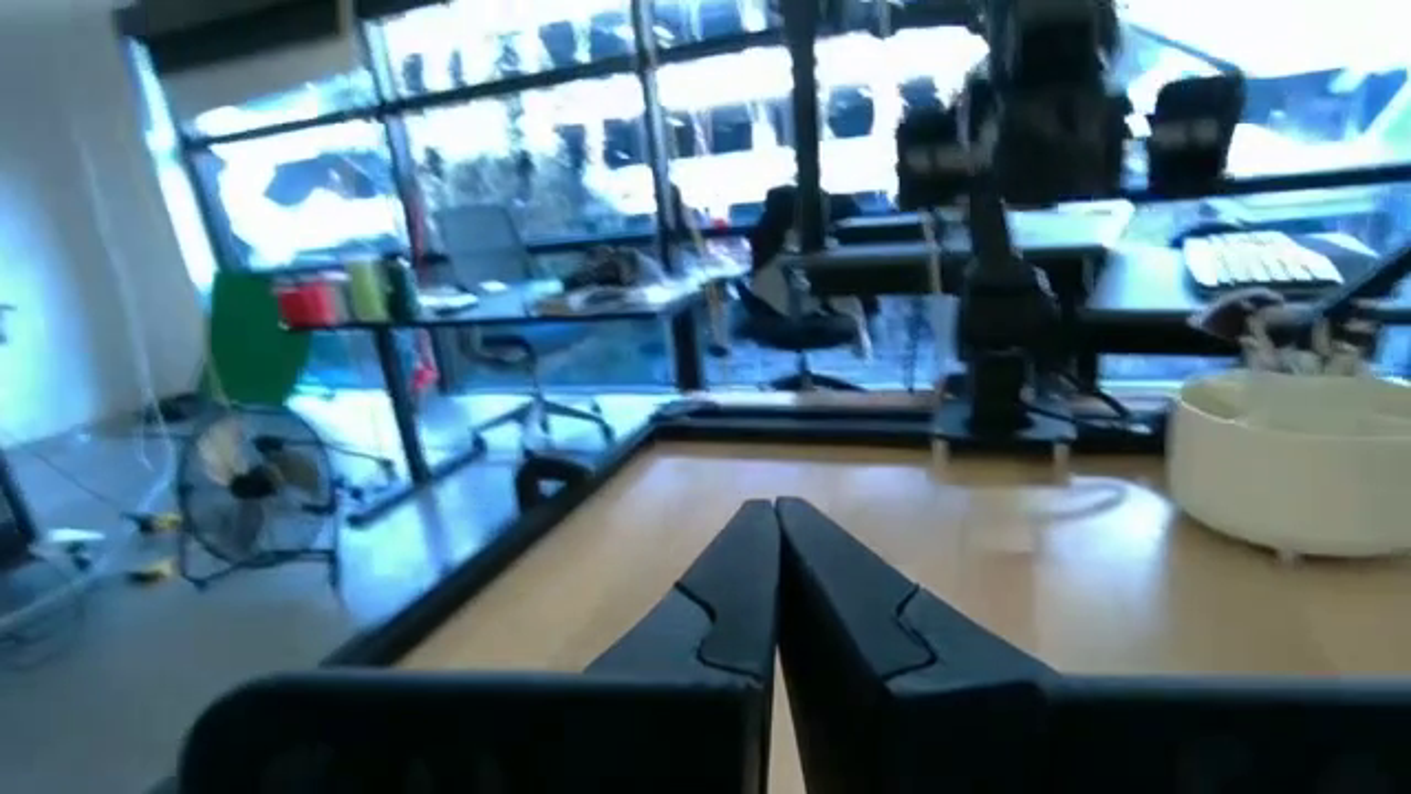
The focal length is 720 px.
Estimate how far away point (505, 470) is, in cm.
332.8
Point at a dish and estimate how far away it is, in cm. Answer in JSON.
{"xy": [1286, 459], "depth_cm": 43.3}
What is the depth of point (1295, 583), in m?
0.440
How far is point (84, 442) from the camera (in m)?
3.877
